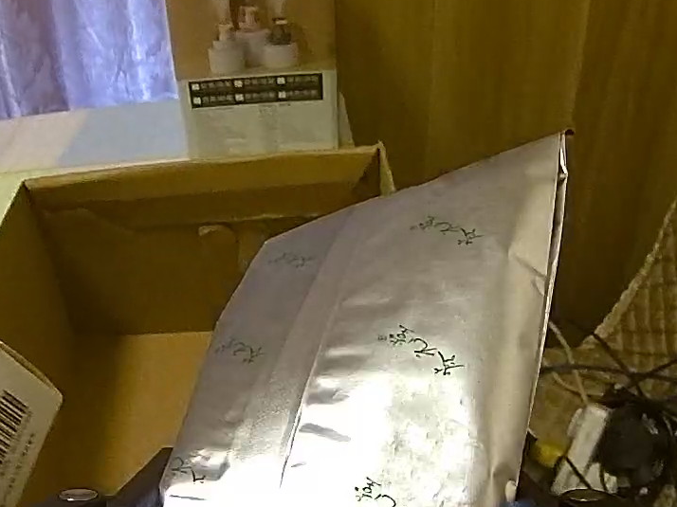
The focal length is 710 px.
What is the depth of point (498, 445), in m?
0.108
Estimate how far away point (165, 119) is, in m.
0.688
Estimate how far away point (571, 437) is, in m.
0.732
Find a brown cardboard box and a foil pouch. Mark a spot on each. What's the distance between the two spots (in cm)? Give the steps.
Brown cardboard box: at (108, 276), depth ≈ 42.6 cm
Foil pouch: at (351, 439), depth ≈ 11.1 cm
Difference in the image plane ≈ 14.4 cm
Depth difference = 42.6 - 11.1 = 31.5 cm
Total distance = √(difference in the image plane² + depth difference²) = √(14.4² + 31.5²) = 34.6 cm
